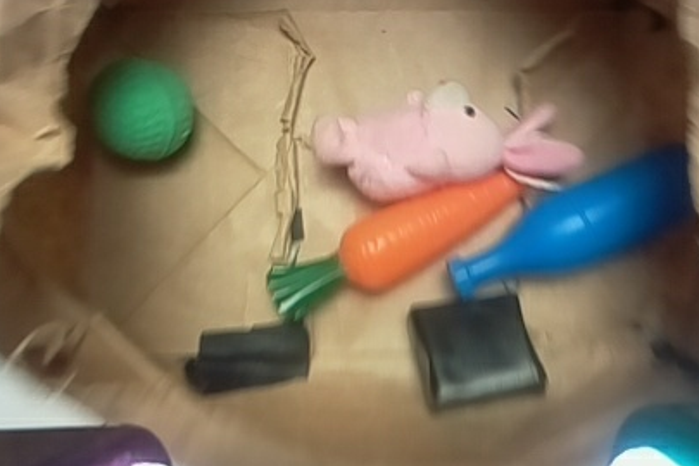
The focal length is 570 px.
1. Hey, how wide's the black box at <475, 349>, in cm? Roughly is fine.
5
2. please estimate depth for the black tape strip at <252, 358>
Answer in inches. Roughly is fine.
10
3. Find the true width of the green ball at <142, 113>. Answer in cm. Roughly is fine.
4
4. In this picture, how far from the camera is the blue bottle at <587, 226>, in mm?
225
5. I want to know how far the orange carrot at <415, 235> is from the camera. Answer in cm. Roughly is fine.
23
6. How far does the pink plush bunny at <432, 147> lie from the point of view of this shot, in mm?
218
